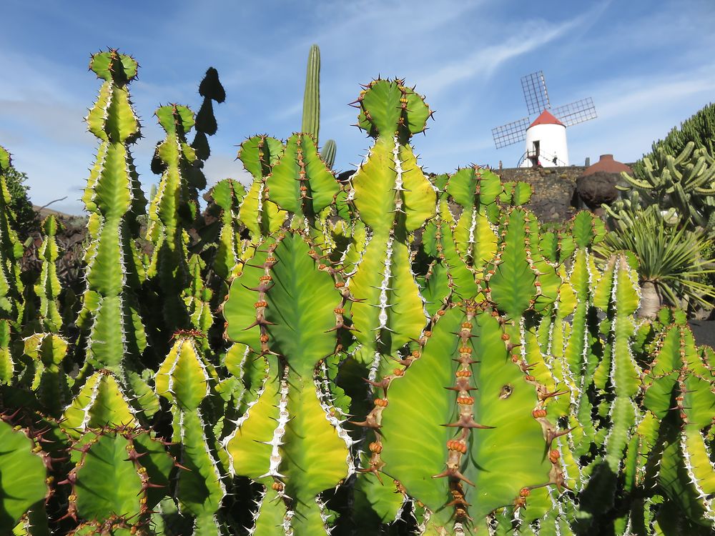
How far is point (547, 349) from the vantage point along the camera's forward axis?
3.94m

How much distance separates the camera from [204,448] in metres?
2.21

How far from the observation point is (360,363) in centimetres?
235

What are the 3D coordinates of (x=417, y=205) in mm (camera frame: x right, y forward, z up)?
(284, 2404, 298)

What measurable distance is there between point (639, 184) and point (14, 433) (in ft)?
50.7

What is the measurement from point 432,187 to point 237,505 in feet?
6.49

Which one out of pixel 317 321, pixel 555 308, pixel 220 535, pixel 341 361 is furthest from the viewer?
pixel 555 308

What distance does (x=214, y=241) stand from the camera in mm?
6641

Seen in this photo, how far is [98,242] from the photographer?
337 centimetres

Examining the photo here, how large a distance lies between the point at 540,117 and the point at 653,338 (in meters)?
44.9

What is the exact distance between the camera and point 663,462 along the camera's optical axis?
2314mm

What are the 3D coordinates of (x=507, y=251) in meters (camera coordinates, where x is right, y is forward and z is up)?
(0.76, 2.55, 0.08)

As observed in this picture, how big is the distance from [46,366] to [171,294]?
5.08 feet

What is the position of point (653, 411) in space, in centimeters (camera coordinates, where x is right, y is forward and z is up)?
(133, 227, -65)

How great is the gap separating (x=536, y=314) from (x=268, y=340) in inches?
72.6

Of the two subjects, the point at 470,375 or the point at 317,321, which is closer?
the point at 470,375

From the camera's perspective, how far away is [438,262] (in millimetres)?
3129

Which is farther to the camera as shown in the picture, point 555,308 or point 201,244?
point 201,244

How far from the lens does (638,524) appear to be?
117 inches

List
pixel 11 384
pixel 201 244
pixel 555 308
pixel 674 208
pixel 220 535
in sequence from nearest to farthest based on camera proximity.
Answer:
pixel 220 535 < pixel 11 384 < pixel 555 308 < pixel 201 244 < pixel 674 208

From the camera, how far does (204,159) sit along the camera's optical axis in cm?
635

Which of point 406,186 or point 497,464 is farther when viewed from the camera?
point 406,186

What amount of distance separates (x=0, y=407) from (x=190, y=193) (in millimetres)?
3881
